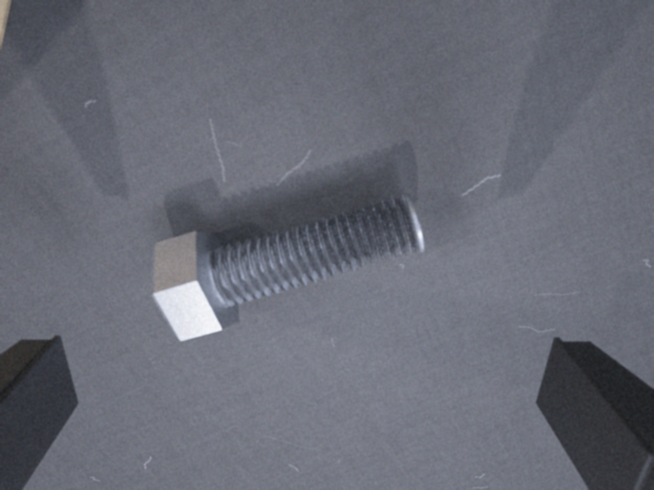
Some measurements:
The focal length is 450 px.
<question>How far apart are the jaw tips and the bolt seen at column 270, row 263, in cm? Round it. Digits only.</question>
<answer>3</answer>
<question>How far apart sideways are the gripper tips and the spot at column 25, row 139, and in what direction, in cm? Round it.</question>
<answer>7 left</answer>
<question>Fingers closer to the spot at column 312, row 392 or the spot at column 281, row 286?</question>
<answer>spot at column 281, row 286</answer>
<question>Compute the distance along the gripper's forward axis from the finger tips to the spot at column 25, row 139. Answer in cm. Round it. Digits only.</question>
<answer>4</answer>
